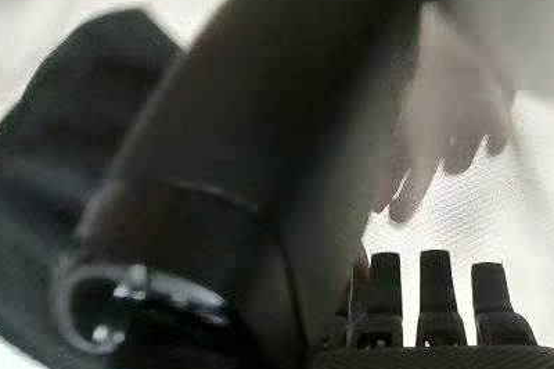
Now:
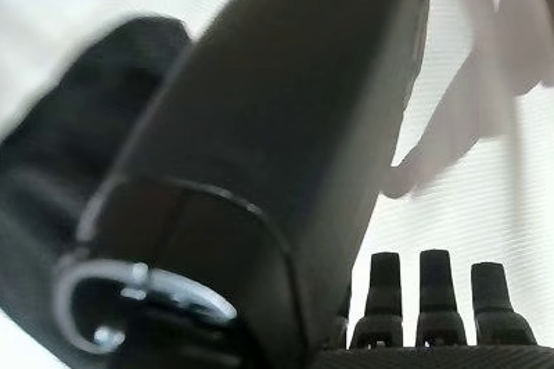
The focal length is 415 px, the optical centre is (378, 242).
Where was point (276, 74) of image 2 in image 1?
on the gripper
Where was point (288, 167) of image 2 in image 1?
on the gripper
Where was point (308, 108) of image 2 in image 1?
on the gripper
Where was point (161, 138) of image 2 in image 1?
on the gripper
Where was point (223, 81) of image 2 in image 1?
on the gripper
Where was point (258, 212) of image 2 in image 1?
on the gripper
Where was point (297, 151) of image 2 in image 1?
on the gripper
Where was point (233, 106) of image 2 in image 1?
on the gripper
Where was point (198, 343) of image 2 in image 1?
on the gripper
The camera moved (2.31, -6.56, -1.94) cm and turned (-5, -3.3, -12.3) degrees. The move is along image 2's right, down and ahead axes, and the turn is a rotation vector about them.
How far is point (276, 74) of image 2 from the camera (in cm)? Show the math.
Same point in image 1: it moves with the camera, so can't triangulate
Estimated depth ≈ 6.2 cm
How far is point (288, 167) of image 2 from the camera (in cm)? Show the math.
Same point in image 1: it moves with the camera, so can't triangulate
Estimated depth ≈ 5.7 cm
